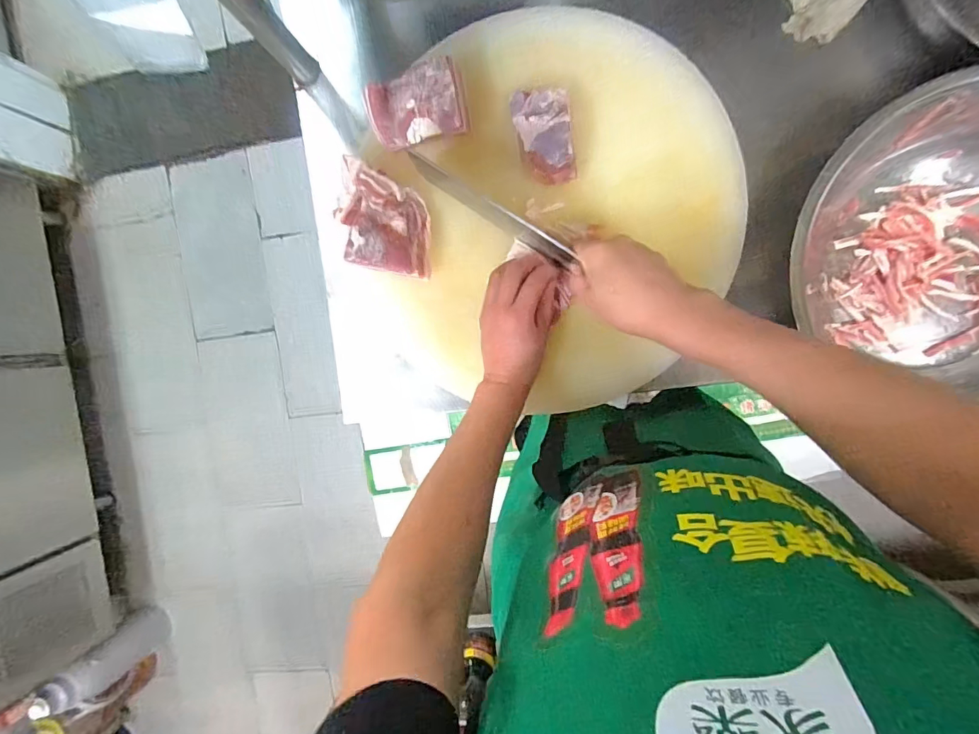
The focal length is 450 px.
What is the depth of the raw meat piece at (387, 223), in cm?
52.0
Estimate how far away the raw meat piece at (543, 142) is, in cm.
50.6
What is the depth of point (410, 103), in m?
0.483
